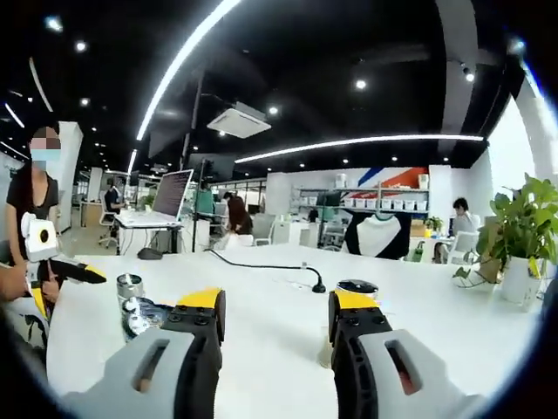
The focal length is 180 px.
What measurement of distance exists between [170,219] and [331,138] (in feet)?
14.123

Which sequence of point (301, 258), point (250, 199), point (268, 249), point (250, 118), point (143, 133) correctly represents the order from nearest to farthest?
point (301, 258) → point (268, 249) → point (250, 118) → point (143, 133) → point (250, 199)

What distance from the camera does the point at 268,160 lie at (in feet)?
17.816

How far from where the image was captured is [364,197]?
4.676 m

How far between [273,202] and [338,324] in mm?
5780

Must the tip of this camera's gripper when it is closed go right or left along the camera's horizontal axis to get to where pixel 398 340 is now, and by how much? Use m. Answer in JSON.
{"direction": "right", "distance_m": 0.036}

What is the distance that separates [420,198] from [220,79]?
501.7 cm

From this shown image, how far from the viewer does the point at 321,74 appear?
6.891 ft

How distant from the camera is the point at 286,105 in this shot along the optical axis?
9.957 feet

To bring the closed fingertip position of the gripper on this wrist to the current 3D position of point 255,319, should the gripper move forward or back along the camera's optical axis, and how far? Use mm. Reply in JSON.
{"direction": "forward", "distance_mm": 164}

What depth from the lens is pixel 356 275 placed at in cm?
57.9

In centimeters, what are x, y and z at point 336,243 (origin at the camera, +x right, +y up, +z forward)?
(143.3, -83.2, 428.1)

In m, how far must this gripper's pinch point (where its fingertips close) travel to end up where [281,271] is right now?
0.499

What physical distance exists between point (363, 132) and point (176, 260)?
13.898ft

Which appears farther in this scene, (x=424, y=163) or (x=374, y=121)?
(x=424, y=163)

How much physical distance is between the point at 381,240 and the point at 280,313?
0.855 meters

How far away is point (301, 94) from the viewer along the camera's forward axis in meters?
2.690

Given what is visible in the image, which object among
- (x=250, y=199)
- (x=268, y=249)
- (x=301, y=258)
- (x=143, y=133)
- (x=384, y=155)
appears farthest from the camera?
(x=250, y=199)

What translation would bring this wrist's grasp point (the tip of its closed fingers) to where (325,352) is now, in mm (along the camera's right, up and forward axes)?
(59, -153, 73)

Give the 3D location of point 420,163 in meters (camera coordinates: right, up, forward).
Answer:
(3.812, 1.203, 3.693)

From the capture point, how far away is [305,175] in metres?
5.758

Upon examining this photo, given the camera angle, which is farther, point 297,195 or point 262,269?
point 297,195

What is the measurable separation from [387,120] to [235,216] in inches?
130.35

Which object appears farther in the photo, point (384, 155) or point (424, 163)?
point (384, 155)

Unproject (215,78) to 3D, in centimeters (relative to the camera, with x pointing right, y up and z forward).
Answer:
(-98.1, 207.5, 228.8)

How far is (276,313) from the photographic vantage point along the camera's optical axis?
1.058ft

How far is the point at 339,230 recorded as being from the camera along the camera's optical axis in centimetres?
432.5
